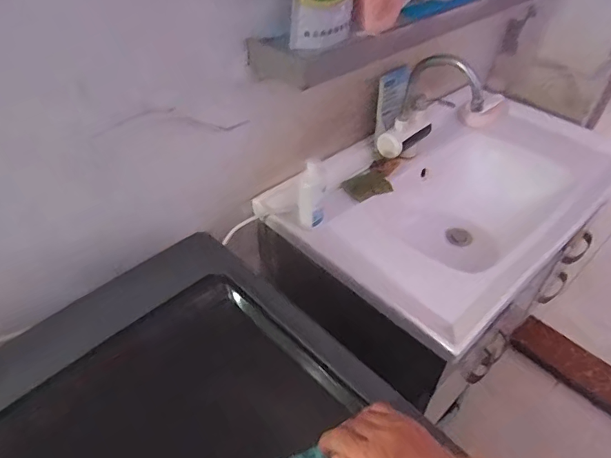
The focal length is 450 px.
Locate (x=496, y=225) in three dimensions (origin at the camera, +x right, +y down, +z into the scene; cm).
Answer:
(45.5, -0.9, 107.9)

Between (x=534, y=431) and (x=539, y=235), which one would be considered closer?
(x=539, y=235)

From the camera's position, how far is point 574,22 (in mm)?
1042

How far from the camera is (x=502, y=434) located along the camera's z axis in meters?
1.37

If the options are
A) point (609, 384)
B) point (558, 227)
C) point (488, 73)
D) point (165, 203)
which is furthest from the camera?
point (609, 384)

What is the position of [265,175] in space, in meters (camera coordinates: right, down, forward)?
(-0.077, -0.102, 0.863)

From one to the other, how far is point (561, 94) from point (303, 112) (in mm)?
704

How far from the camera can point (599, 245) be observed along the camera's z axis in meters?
1.90

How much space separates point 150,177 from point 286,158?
27.3 cm

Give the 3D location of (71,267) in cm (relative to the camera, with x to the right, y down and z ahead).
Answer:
(-33.2, 5.5, 64.4)

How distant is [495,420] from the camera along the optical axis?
138.8 cm

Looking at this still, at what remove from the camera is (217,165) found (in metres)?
0.79

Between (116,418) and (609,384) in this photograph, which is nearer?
(116,418)

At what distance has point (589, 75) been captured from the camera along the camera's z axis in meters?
1.07

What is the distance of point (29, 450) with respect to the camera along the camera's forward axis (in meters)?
0.52

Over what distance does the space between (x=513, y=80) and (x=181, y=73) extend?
0.94m

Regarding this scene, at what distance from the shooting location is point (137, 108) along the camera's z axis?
627 mm

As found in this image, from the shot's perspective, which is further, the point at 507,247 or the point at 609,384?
the point at 609,384

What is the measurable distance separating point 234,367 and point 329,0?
0.54 metres

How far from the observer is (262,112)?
30.23 inches

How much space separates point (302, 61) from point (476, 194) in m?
0.63

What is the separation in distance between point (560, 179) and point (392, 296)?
0.61 m

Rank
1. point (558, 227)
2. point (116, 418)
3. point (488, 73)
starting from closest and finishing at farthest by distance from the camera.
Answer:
1. point (116, 418)
2. point (558, 227)
3. point (488, 73)
